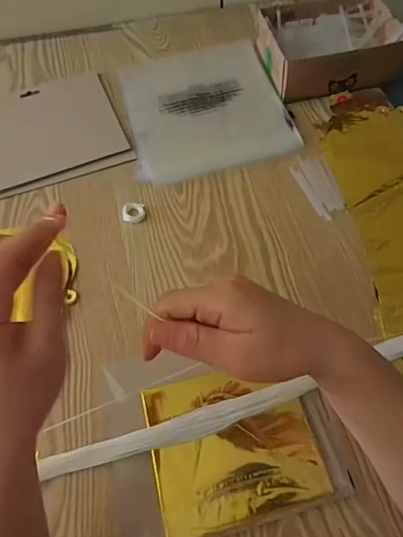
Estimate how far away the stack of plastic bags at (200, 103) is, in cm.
61.1
